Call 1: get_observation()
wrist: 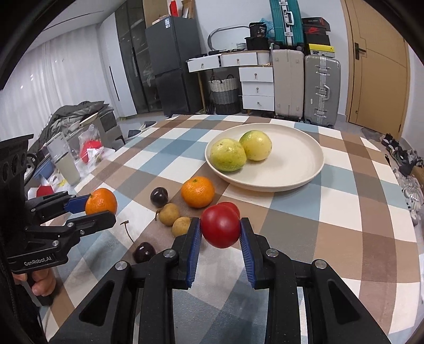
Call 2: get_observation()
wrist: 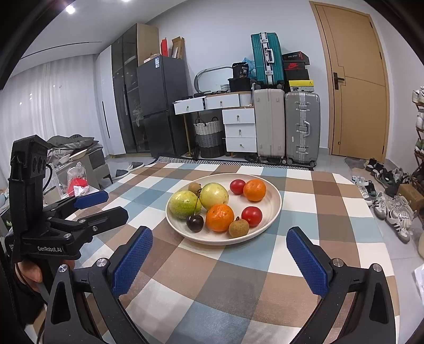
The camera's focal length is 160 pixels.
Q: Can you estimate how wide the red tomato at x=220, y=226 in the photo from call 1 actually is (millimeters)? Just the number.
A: 28
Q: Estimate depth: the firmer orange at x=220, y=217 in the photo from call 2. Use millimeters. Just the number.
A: 219
